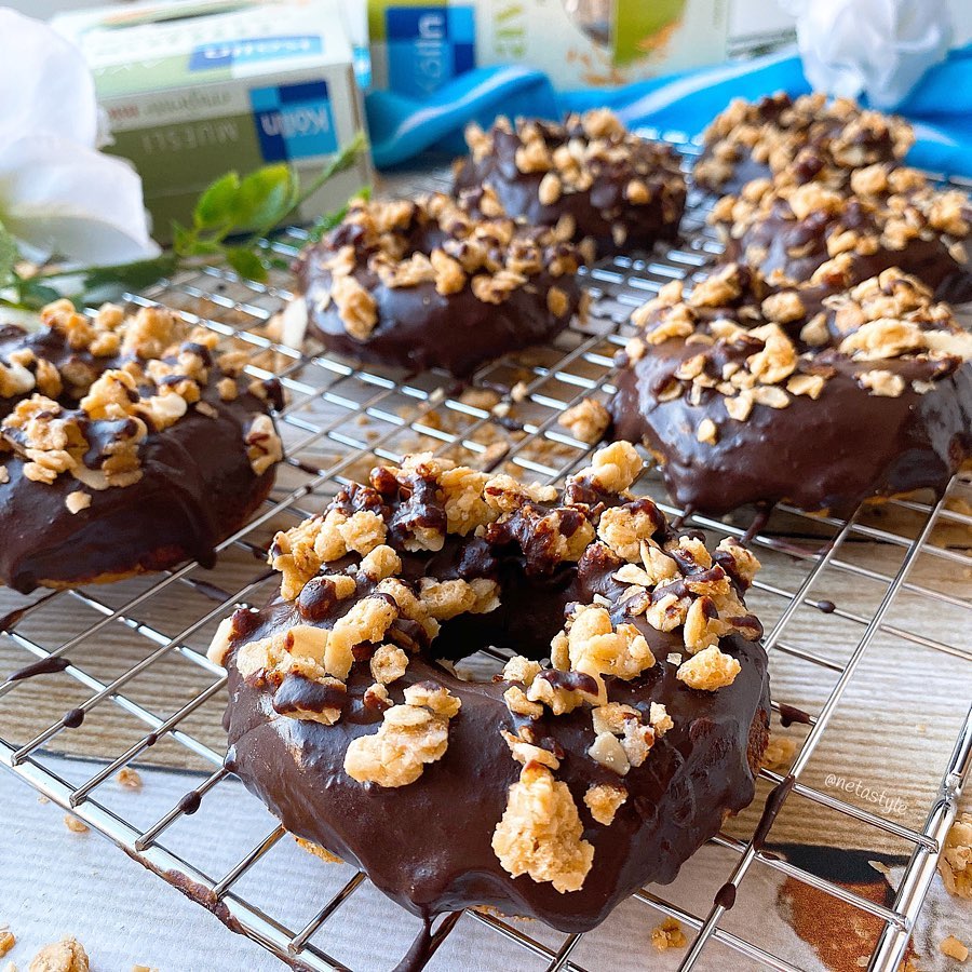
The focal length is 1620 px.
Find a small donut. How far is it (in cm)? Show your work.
Location: (525, 732)
Opposite edges: (210, 655), (767, 706)
Size in pixels = sqrt((767 - 210)^2 + (706 - 655)^2) = 559 px
True size ≈ 7.4 cm
Distance from the camera = focal length * true size / size in pixels = 1620 * 7.4 / 559 = 21.4 cm
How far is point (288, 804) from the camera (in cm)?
21.4
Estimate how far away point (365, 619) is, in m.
0.220
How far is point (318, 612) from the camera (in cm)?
22.4
